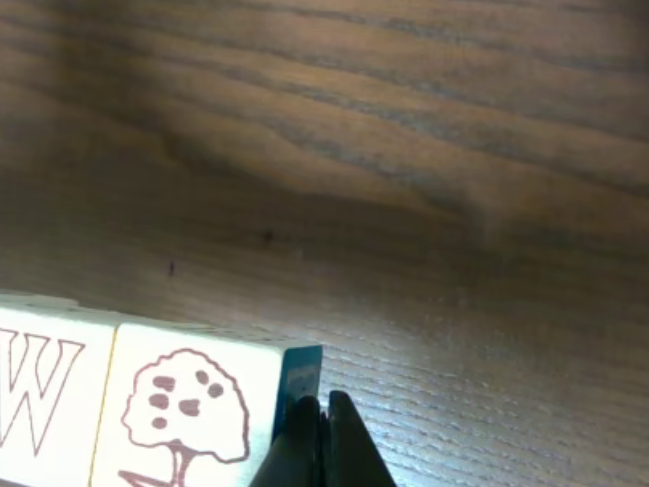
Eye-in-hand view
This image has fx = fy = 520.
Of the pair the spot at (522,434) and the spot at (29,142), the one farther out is the spot at (29,142).
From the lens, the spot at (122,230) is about 7.5 in away.
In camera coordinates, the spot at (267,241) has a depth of 6.9 in.
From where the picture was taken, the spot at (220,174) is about 7.2 in away.
